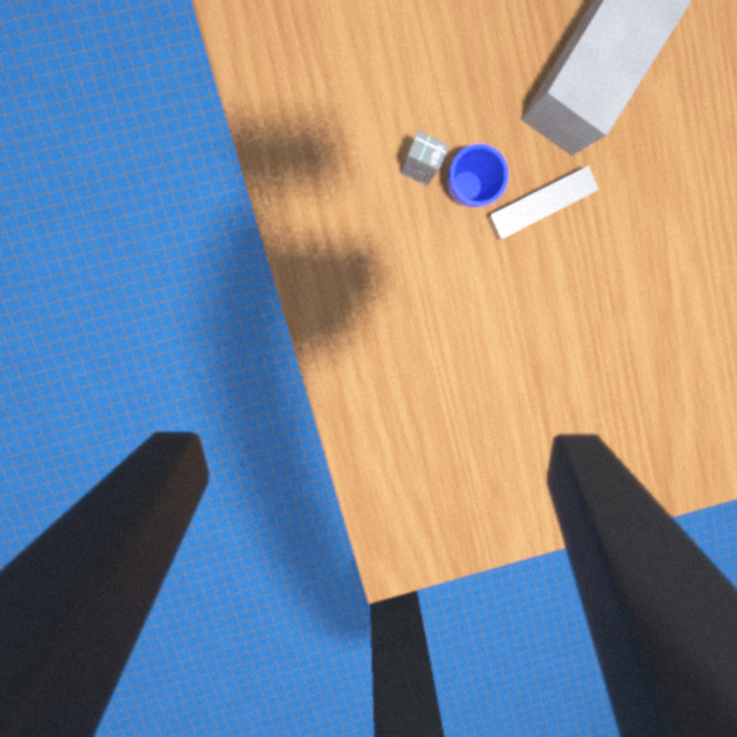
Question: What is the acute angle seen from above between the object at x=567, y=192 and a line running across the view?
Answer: 27 deg

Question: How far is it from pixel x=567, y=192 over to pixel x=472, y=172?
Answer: 8.3 cm

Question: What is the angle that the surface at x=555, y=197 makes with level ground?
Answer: 0 deg

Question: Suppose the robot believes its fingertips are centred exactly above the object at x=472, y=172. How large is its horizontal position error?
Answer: 14.6 cm

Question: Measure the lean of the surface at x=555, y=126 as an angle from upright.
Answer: 0 deg

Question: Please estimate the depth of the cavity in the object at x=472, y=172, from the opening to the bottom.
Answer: 5.0 cm

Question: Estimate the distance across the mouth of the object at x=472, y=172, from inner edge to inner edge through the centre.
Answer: 4.0 cm

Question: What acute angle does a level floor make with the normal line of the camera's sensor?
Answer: 81 deg

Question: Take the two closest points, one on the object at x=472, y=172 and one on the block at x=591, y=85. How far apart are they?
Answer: 5.0 cm

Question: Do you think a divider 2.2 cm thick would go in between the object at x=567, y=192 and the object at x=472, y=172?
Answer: No

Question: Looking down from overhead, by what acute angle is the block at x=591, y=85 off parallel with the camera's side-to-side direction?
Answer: 59 deg

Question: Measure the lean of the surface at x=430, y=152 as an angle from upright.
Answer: 90 deg

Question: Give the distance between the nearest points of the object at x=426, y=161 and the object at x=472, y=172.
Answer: 0.9 cm

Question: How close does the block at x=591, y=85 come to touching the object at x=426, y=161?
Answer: 8.3 cm

